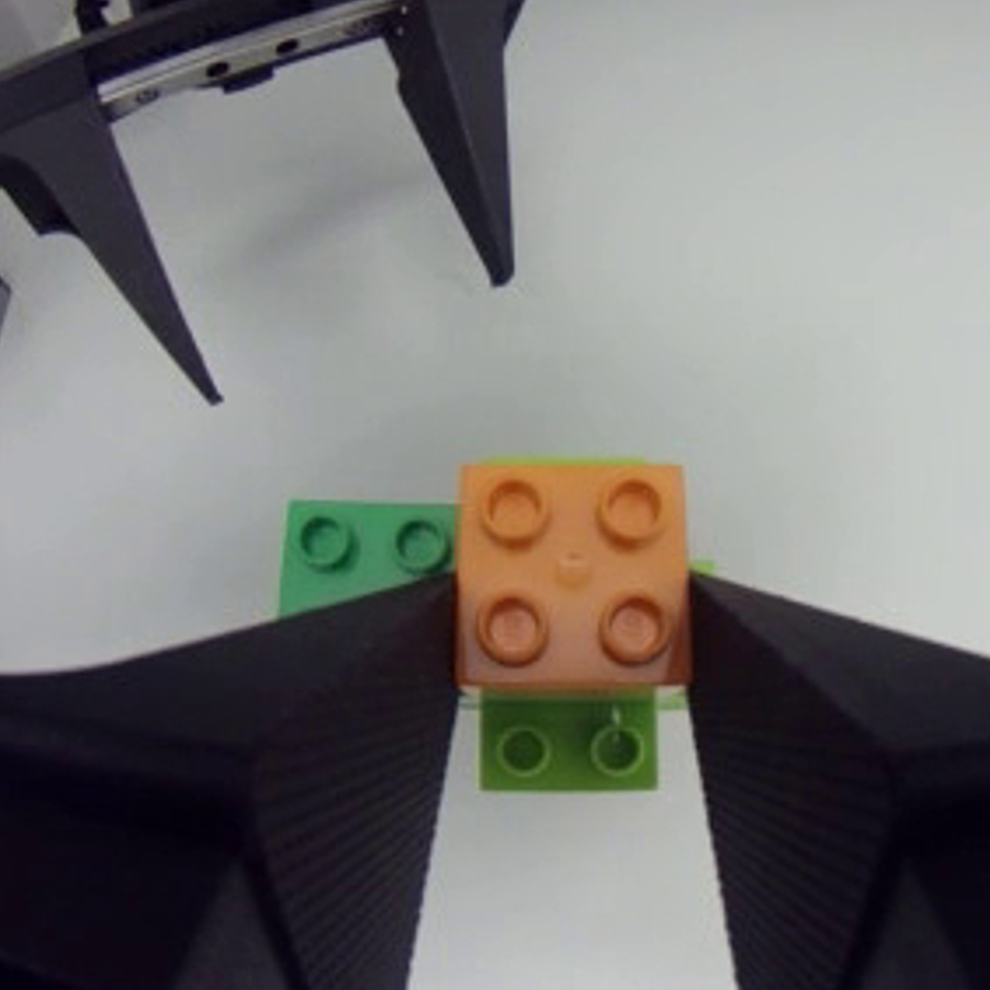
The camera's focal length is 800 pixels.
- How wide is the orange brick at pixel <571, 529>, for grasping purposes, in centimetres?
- Approximately 3.2 centimetres.
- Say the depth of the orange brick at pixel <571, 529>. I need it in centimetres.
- Around 11.1 centimetres.
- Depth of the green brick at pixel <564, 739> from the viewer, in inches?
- It's roughly 5.0 inches from the lens.
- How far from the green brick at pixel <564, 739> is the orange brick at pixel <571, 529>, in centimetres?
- About 4.4 centimetres, straight-line.
